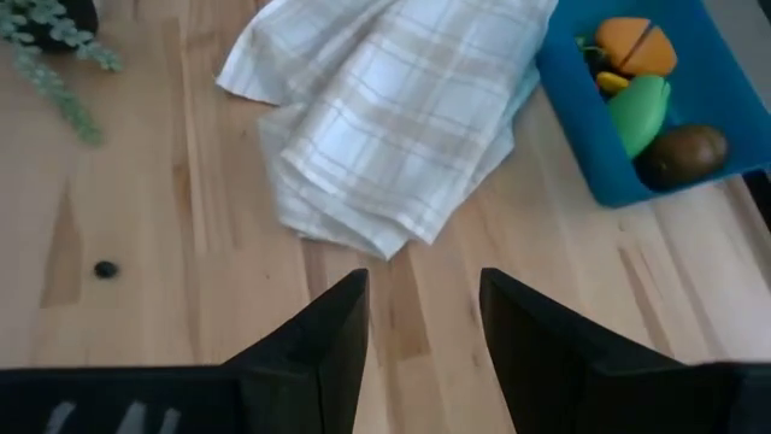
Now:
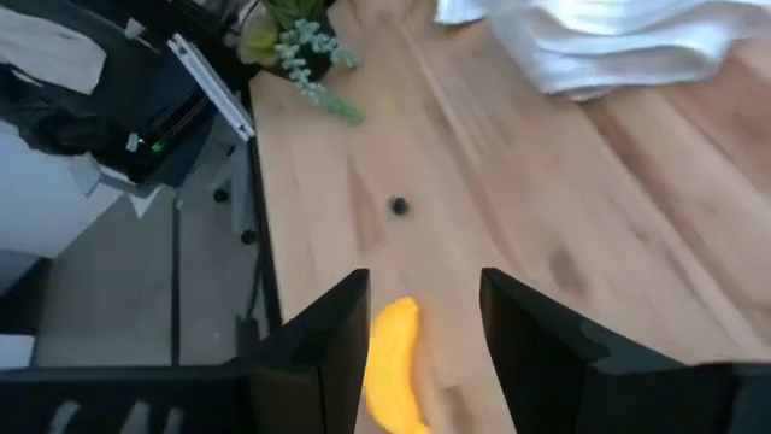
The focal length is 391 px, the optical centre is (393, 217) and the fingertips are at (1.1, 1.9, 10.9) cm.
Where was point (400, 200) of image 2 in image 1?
[109, 265]
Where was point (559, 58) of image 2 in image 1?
[296, 198]
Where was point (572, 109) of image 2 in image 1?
[296, 240]
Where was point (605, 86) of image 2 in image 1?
[321, 238]
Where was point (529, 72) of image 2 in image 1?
[273, 196]
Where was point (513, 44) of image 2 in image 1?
[269, 163]
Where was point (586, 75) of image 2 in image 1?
[311, 222]
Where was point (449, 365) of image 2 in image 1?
out of view
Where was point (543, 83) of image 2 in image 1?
[279, 212]
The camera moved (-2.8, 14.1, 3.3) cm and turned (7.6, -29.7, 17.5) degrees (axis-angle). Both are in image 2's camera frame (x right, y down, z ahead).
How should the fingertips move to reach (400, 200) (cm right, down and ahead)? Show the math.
In image 1: (109, 265)
Lens distortion: small
Without the rotation = (109, 265) rotated by (-7.6, 29.7, -17.5) degrees = (372, 349)
Shift in y = 349 − 200 = 149 px
Pixels from centre = 349 − 217 = 132 px
Depth = (focal length × move down − pixels from centre × move ahead) / shift = (391 × 14.1 − 132 × 3.3) / 149 = (5513.1 − 435.6) / 149 = 5077.5 / 149 = 34.1 cm
Right of the camera = (x − centre x) × depth / focal length = (400 − 393) × 34.1 / 391 = 0.6 cm
Down from the camera = (y − centre y) × depth / focal length = (200 − 217) × 34.1 / 391 = -1.5 cm
Offset = (right, down, depth) − fingertips = (0.6, -1.5, 34.1) − (1.1, 1.9, 10.9) = (-0.5, -3.4, 23.2) cm
Would the fingertips close on that exact spot? no
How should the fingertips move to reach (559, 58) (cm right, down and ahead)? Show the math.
In image 1: (296, 198)
Lens distortion: small
Without the rotation = (296, 198) rotated by (-7.6, 29.7, -17.5) degrees = (507, 249)
Shift in y = 249 − 58 = 191 px
Pixels from centre = 249 − 217 = 32 px
Depth = (focal length × move down − pixels from centre × move ahead) / shift = (391 × 14.1 − 32 × 3.3) / 191 = (5513.1 − 105.6) / 191 = 5407.5 / 191 = 28.3 cm
Right of the camera = (x − centre x) × depth / focal length = (559 − 393) × 28.3 / 391 = 12.0 cm
Down from the camera = (y − centre y) × depth / focal length = (58 − 217) × 28.3 / 391 = -11.5 cm
Offset = (right, down, depth) − fingertips = (12.0, -11.5, 28.3) − (1.1, 1.9, 10.9) = (10.9, -13.4, 17.4) cm
Would the fingertips close on that exact spot? no
